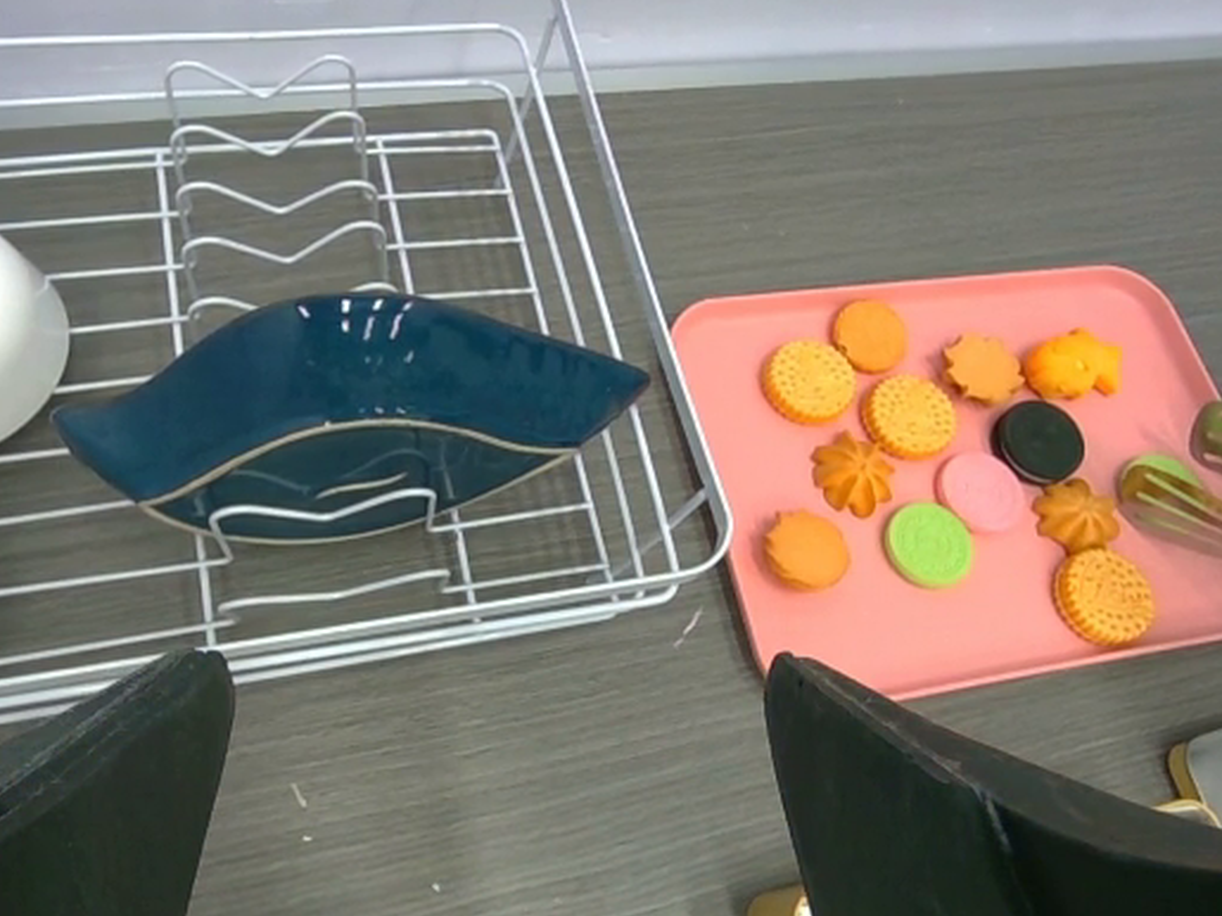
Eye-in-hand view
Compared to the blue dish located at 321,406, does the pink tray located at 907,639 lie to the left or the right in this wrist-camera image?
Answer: Right
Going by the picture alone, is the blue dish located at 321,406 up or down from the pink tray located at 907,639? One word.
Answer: Up
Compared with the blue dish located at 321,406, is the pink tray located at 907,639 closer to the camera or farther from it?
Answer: Farther
